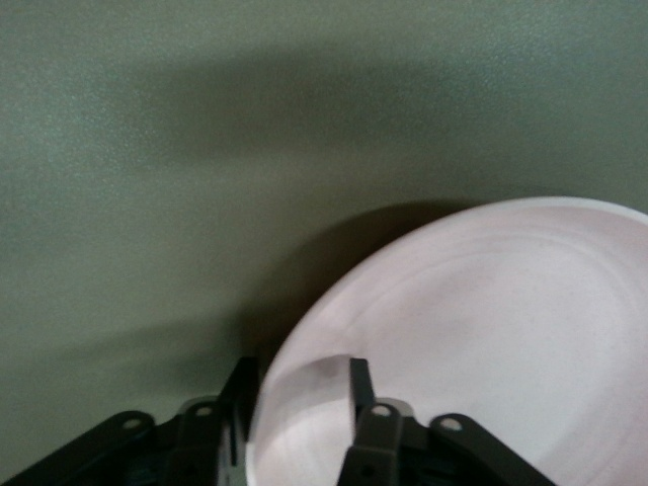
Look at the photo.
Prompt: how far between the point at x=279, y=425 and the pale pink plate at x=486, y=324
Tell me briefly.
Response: The distance is about 0.086 meters.

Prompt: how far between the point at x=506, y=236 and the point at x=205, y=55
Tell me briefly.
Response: The distance is about 0.113 meters.

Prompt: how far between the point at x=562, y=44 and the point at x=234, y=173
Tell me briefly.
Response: The distance is about 0.120 meters.

